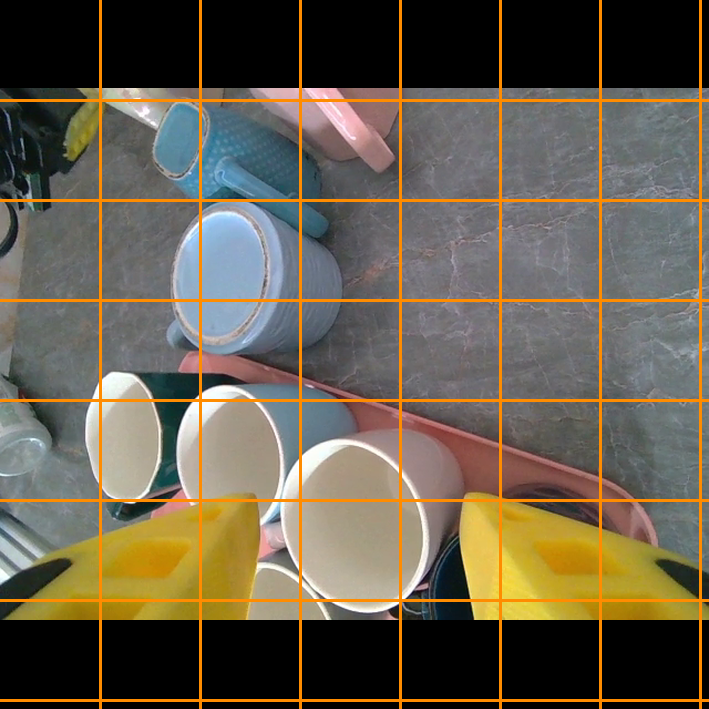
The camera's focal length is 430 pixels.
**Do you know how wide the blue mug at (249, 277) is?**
around 0.121 metres

